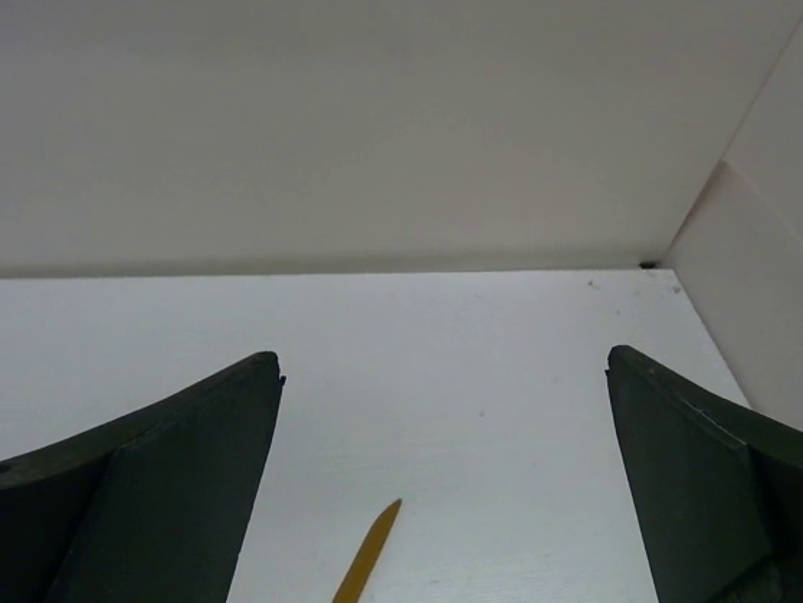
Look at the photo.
Query: Please estimate how far the knife at 360,572 lies ahead of the gripper tips along its pointing axis. Report lengths in meters. Number only.
Result: 0.018
Query: How far does the knife at 360,572 sit to either side of the jaws? Report lengths in meters. Number only. Positive means right.
Result: -0.065
